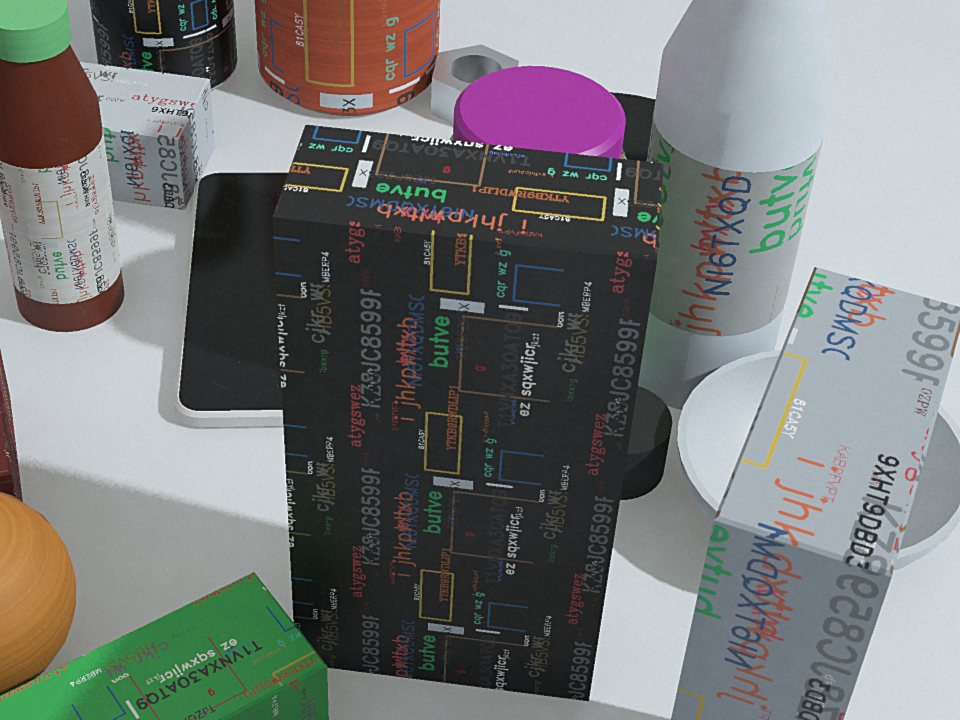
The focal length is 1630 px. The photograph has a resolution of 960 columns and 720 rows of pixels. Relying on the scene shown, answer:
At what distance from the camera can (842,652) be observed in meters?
0.34

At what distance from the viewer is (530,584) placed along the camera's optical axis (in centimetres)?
49.3

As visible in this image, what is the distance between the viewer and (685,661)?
0.36m

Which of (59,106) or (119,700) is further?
(59,106)

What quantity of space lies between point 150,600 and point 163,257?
0.18 m

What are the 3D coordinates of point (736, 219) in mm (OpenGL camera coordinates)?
(89, 49, -567)

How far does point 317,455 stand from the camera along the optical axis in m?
0.47

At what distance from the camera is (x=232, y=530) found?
1.893 ft

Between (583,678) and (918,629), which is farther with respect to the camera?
(918,629)

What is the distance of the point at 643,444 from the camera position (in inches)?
22.94

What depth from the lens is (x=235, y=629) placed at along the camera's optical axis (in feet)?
1.64

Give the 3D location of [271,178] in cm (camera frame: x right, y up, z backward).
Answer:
(-9.1, 8.0, -71.5)

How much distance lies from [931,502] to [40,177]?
0.34 meters

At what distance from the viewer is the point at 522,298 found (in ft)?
1.37

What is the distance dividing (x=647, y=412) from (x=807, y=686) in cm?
24.6

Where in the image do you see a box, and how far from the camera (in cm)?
[458, 400], 44.5 cm

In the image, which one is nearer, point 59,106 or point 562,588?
point 562,588

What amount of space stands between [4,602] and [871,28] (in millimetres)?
557
